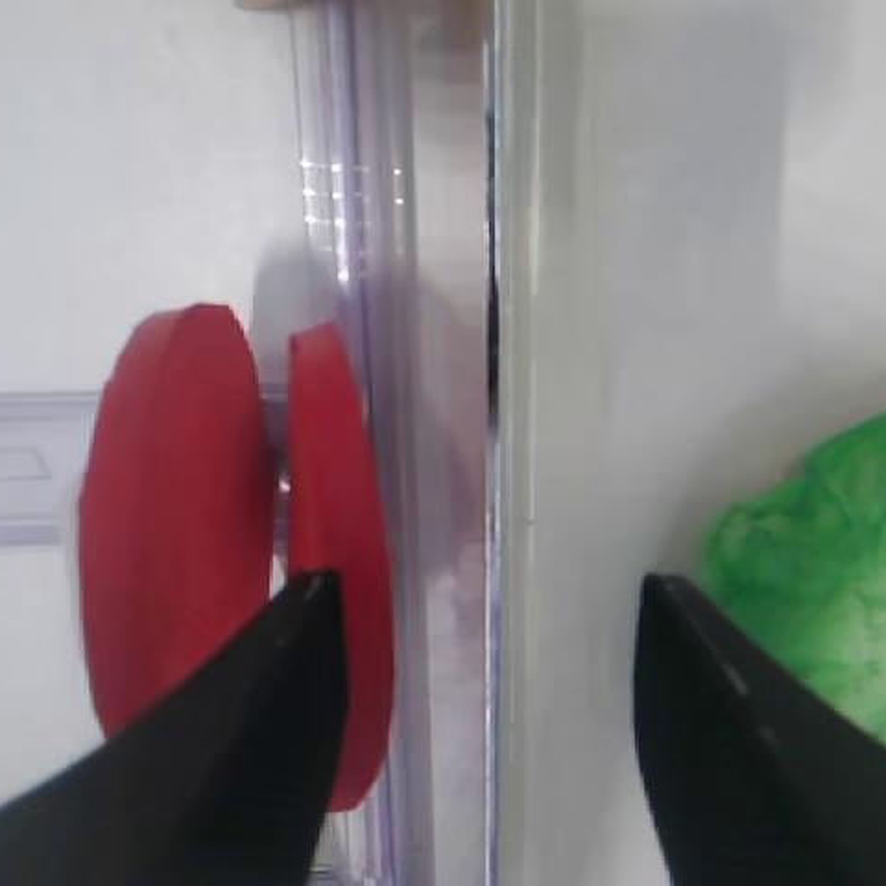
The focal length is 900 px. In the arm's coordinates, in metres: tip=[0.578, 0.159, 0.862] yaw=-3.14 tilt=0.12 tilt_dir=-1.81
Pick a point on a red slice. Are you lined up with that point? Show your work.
Red slice: pixel (335, 525)
Spot straight below the gripper: (472, 440)
Error right in the picture ≈ -0.021 m
Error up in the picture ≈ 0.010 m (measured parallel to the ground, though from here the point appears below the landing spot)
Picture right, in the arm's axes = (cos(yaw), sin(yaw)) = (cos(-3.14), sin(-3.14)) = (-1.000, -0.002)
Picture up, in the arm's axes = (-sin(yaw), cos(yaw)) = (0.002, -1.000)
Move = error right * picture right + error up * picture up = -0.021 * (-1.000, -0.002) + 0.010 * (0.002, -1.000) = (0.021, -0.010) m
Target = tip + move = (0.578, 0.159) + (0.021, -0.010) = (0.599, 0.149) m
Distance to move = sqrt(0.021^2 + (-0.010)^2) = 0.023 m
Lined up (within 0.02 m)? 0.023 >= 0.02, so no
